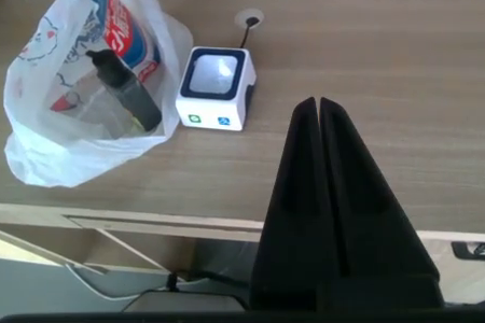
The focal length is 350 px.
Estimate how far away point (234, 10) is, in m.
0.69
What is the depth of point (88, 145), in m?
0.44
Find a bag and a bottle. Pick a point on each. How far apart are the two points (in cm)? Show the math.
Bag: pixel (68, 112), depth ≈ 54.7 cm
Bottle: pixel (123, 85), depth ≈ 47.3 cm
Gap in the image plane ≈ 12.6 cm
Depth gap = 54.7 - 47.3 = 7.4 cm
Distance = √(gap in the image plane² + depth gap²) = √(12.6² + 7.4²) = 14.6 cm
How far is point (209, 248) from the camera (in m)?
1.14
